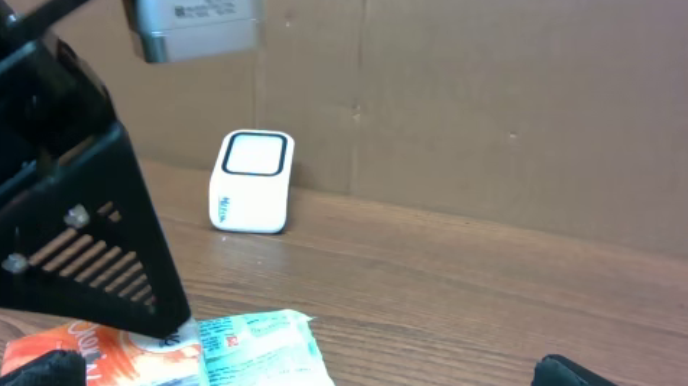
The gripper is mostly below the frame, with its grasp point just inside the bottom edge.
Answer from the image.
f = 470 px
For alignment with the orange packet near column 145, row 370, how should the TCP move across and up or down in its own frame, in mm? Left: 64mm; down: 62mm
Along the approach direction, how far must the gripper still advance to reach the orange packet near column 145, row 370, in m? Approximately 0.065m
